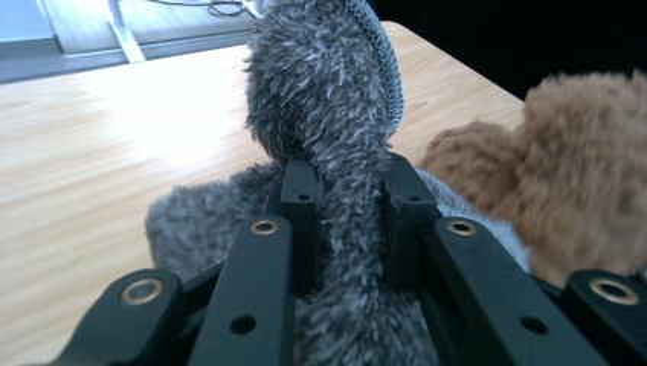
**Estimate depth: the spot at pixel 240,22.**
About 188.1 cm

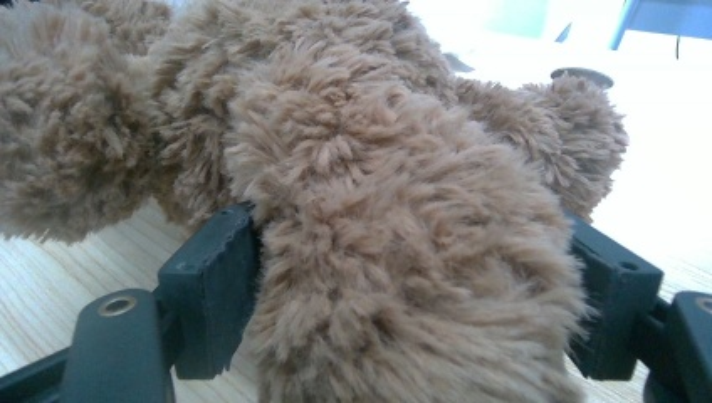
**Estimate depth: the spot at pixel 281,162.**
About 7.8 cm

